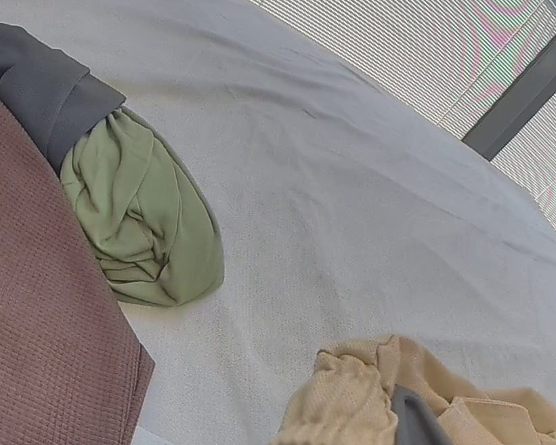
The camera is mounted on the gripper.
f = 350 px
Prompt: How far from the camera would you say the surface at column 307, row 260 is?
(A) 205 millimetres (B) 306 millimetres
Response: B

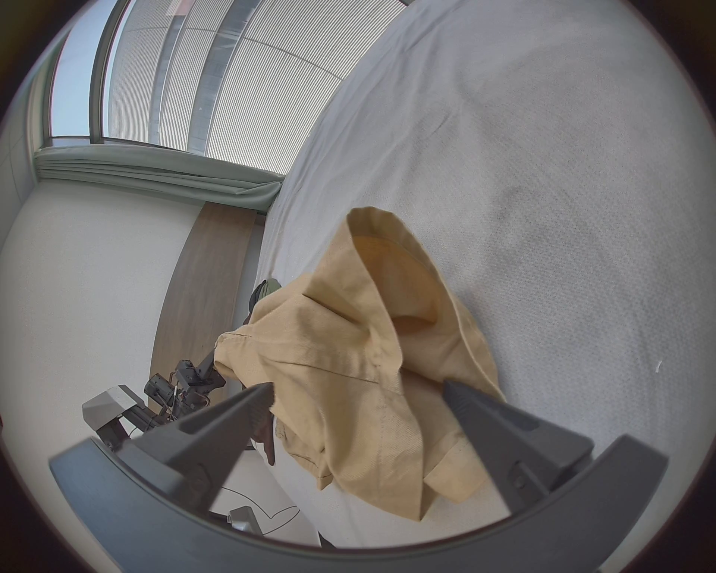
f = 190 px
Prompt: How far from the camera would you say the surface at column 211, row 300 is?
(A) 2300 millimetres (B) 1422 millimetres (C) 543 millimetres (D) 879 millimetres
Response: D

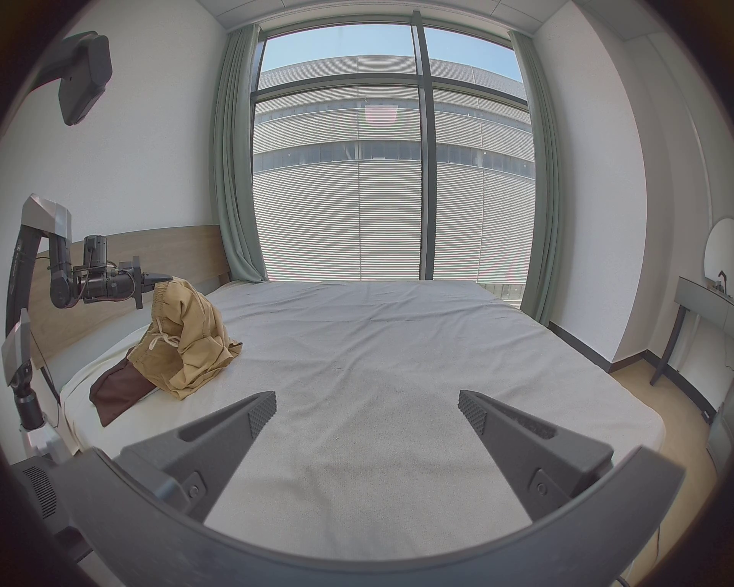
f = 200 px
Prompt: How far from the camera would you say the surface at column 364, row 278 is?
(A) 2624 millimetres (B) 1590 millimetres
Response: B

